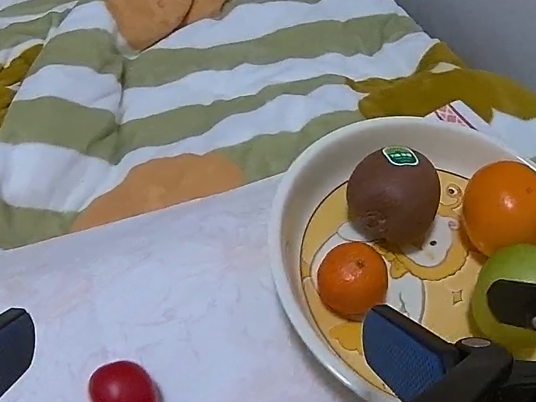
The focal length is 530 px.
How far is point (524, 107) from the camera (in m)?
0.500
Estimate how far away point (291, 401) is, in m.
0.235
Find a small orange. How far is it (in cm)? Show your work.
Position in the image: (351, 273)
Edges: (320, 298), (382, 259)
Apparent size = sqrt((382 - 320)^2 + (298 - 259)^2) = 73 px
Real size ≈ 3.6 cm
Depth = focal length * real size / apparent size = 530 * 3.6 / 73 = 26.1 cm
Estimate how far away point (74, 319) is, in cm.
26.5
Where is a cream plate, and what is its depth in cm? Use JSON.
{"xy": [431, 276], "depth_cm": 27.3}
